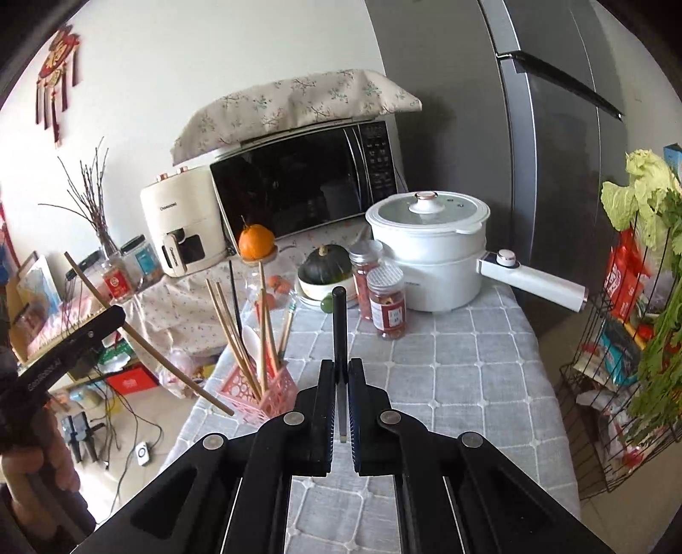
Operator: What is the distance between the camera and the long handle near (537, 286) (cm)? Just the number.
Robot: 33.5
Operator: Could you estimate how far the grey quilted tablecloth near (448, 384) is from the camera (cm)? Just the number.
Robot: 35.1
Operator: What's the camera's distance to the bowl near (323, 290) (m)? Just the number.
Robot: 0.497
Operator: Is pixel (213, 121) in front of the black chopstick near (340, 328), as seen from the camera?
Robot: no
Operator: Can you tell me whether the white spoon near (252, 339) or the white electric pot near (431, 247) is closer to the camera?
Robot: white spoon
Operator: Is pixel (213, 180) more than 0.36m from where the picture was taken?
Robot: yes
